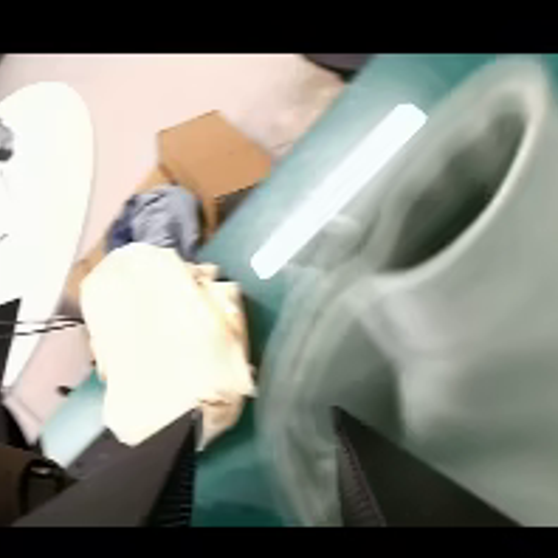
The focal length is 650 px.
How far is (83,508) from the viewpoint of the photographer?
10.7 centimetres

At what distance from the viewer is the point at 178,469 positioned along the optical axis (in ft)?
0.454

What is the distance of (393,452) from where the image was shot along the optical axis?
0.134 meters

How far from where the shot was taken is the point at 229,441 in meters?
0.473

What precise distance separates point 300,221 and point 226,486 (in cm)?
20.6

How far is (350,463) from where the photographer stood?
13.6cm

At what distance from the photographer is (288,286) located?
483mm

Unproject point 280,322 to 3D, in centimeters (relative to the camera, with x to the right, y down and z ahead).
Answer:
(0.1, 3.2, 47.8)

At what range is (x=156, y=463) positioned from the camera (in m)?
0.128

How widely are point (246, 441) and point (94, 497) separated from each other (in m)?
0.365

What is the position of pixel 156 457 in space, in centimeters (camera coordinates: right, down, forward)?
(-2.5, 3.7, 13.0)

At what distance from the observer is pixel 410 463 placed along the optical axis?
128 mm

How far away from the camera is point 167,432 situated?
0.476 ft

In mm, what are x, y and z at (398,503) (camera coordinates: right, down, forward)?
(21, 39, 112)
